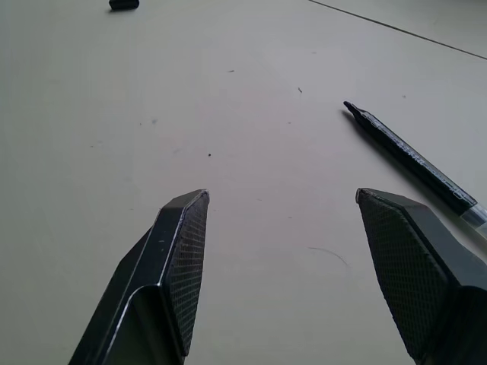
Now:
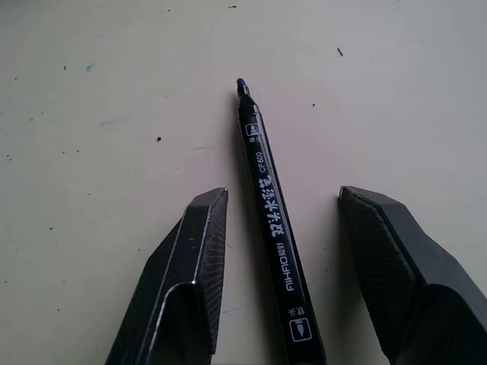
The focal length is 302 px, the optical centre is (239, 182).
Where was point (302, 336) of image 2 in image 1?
moved
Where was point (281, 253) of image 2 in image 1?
moved
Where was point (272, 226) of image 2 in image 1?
moved
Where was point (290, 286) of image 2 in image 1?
moved
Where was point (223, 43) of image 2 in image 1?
[233, 100]
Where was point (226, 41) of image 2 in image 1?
[234, 99]
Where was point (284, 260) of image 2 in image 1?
moved
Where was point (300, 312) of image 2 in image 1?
moved
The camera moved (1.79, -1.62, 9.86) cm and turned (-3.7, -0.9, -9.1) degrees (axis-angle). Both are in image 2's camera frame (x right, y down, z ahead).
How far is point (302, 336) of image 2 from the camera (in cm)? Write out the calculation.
In image 1: it moved, so can't triangulate
Estimated depth ≈ 7.8 cm
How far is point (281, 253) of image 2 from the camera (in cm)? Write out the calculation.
In image 1: it moved, so can't triangulate
Estimated depth ≈ 8.8 cm
